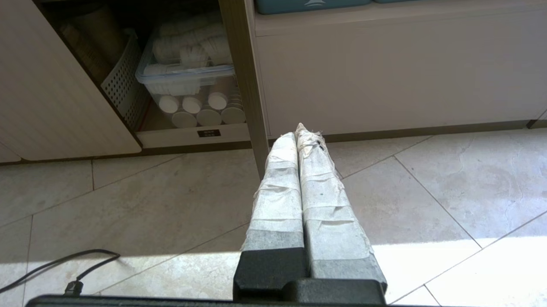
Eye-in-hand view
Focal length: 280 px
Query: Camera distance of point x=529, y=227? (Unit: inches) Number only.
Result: 27.6
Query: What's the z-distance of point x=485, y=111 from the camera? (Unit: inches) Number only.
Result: 32.5
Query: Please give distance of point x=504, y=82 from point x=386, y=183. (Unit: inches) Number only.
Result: 16.3
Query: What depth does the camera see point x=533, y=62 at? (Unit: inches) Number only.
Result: 27.4
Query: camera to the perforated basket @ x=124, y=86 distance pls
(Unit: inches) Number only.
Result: 34.1
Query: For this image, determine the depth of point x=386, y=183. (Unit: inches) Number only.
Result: 32.3
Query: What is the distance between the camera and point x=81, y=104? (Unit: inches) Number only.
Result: 28.9
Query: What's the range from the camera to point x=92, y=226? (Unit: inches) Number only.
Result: 31.9
